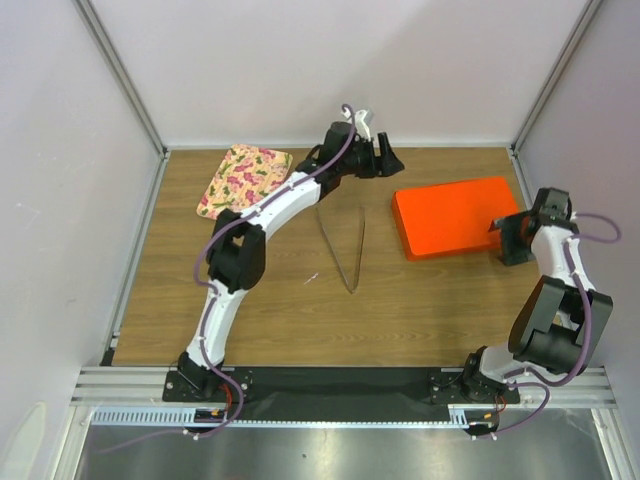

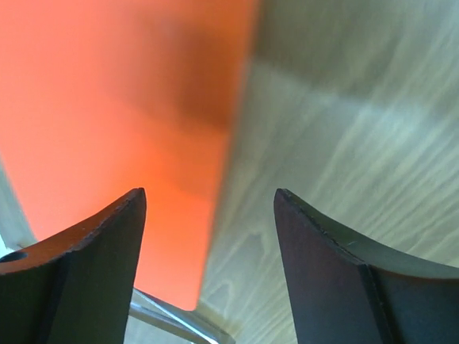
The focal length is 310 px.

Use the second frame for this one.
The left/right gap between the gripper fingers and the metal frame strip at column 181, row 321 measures 37 millimetres left.
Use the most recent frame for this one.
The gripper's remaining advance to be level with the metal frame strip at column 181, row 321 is 51 millimetres.
